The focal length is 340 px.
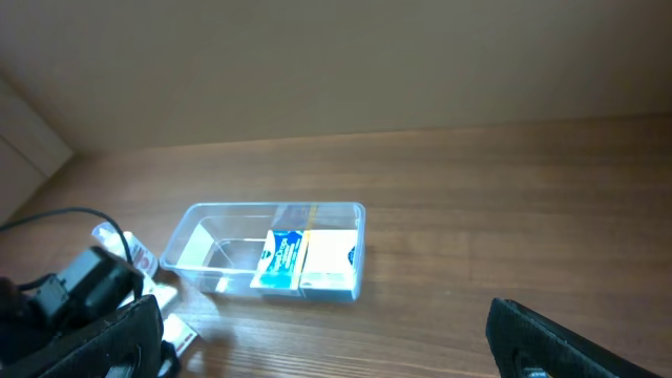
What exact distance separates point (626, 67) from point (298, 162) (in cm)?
65.5

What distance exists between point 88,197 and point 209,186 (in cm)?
34.3

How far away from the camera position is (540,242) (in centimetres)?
53.2

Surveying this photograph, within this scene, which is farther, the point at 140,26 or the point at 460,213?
the point at 140,26

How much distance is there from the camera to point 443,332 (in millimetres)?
466

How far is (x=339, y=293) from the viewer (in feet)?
1.620

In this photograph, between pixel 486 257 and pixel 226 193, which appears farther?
pixel 226 193

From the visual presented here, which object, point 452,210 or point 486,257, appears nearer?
point 486,257

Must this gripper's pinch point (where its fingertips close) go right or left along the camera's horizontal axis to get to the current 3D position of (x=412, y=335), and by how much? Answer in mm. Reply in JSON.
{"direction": "right", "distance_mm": 110}

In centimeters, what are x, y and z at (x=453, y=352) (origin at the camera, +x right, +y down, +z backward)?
(15.9, 21.7, -44.7)

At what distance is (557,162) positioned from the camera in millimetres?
637

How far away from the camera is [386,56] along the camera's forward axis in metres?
0.666

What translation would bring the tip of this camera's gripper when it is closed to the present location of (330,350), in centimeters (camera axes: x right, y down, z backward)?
(-0.4, 19.5, -38.5)

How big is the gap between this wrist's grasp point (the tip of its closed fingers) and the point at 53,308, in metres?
0.375

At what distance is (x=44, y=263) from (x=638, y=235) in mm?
1109

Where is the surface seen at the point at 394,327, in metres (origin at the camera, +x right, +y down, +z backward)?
(0.088, 0.199, -0.485)

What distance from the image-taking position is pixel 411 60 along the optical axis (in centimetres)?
66.5

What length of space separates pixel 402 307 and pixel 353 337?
85 mm

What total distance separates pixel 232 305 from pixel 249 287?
4.8 centimetres

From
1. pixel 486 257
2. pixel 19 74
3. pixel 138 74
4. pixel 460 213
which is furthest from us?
pixel 19 74

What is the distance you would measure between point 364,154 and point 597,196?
430 mm

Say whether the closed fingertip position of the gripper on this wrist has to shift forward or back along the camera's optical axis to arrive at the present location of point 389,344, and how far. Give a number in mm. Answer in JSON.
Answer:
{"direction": "forward", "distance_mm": 374}

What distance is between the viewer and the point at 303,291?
51.4cm

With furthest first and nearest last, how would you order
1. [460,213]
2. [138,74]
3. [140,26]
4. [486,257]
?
[138,74], [140,26], [460,213], [486,257]

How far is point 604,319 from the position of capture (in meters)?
0.438

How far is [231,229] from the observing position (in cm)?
64.5

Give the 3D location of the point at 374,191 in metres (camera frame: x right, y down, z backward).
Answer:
(0.082, 0.008, -0.677)
